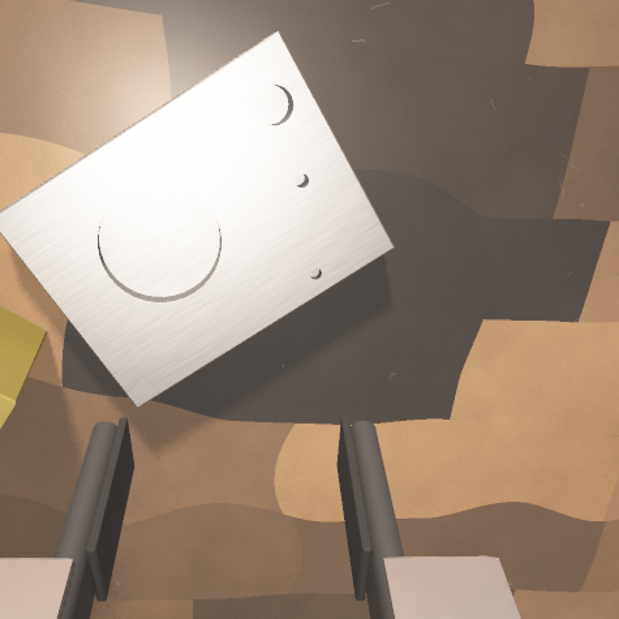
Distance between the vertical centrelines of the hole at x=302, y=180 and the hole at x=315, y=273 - 0.032 m
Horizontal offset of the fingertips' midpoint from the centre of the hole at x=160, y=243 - 0.013 m
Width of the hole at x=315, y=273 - 0.004 m
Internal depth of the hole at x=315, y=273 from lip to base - 0.003 m
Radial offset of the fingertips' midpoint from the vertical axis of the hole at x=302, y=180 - 0.044 m
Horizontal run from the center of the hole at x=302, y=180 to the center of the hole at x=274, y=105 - 0.025 m
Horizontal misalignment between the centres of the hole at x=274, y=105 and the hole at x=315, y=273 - 0.057 m
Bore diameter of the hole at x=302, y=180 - 0.005 m
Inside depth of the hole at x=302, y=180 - 0.007 m
